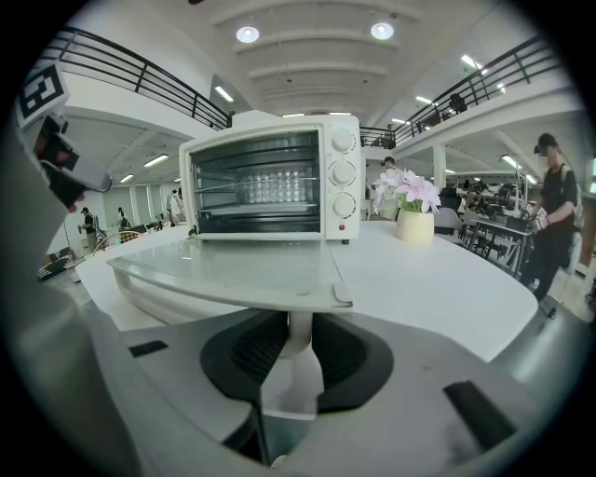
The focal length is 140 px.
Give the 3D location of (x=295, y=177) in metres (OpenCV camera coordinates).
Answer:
(-0.008, -0.203, 0.484)

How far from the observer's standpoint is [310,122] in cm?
23.1

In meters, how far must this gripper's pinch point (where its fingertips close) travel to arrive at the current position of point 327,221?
0.201

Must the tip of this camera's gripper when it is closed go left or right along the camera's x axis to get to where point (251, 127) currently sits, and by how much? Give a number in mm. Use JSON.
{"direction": "left", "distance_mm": 89}

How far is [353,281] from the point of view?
0.173 m

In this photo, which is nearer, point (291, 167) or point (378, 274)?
point (378, 274)

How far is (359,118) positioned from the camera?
6059 mm

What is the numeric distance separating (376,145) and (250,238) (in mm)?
6846

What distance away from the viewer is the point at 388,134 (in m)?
4.547

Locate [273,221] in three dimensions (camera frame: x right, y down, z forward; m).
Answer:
(-0.062, -0.031, 0.347)

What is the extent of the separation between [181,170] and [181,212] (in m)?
3.466

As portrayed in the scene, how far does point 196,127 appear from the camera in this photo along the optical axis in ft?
7.753

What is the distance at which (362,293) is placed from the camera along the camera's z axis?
0.484ft

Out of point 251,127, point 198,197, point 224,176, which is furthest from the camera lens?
point 224,176

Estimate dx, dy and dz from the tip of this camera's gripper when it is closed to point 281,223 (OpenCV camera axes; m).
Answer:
(-0.034, -0.080, 0.242)

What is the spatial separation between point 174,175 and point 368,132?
9.081m

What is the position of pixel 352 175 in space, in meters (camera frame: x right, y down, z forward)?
(0.103, -0.110, 0.243)

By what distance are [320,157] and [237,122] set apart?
525.6 cm

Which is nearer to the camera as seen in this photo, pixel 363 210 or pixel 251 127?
pixel 251 127

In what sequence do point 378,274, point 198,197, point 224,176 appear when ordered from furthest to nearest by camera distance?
1. point 224,176
2. point 198,197
3. point 378,274

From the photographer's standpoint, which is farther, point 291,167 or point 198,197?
point 291,167

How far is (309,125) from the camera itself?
0.236 metres

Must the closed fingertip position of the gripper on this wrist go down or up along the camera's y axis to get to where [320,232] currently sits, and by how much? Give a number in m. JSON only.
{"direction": "up", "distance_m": 0.056}

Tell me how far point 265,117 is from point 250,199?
4569 millimetres

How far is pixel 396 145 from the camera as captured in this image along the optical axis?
4599 mm

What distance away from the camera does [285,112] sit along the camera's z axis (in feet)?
19.852

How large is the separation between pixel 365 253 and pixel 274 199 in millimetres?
388
